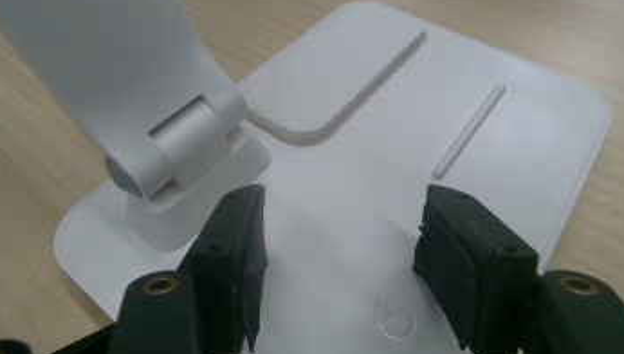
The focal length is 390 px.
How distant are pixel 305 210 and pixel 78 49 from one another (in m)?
0.071

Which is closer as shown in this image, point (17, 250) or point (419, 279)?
point (419, 279)

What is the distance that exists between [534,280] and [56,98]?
10.3cm

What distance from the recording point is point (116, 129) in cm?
9.2

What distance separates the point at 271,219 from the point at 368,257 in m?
0.031

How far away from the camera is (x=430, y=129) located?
13.9 centimetres

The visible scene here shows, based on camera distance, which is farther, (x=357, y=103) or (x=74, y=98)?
(x=357, y=103)

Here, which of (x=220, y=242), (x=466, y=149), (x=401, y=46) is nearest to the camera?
(x=220, y=242)

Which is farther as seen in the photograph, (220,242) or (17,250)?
(17,250)

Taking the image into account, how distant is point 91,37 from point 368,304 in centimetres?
9.1

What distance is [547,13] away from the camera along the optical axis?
21.5 cm

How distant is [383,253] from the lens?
0.110m

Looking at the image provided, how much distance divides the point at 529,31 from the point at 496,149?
0.352ft

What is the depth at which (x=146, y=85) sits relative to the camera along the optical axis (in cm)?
9.5

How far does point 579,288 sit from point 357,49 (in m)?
0.123

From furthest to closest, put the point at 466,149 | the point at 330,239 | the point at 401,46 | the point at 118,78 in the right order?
the point at 401,46, the point at 466,149, the point at 330,239, the point at 118,78

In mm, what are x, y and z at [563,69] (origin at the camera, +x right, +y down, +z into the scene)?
(116, -50, 183)

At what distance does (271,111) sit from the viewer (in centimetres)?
14.0

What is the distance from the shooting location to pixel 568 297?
60 mm

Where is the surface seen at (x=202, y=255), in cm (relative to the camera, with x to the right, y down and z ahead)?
(-1.9, 1.4, 6.7)

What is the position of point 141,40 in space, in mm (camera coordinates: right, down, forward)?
(-40, -32, 92)

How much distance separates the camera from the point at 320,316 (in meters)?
0.099

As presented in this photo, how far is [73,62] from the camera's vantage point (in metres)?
0.084
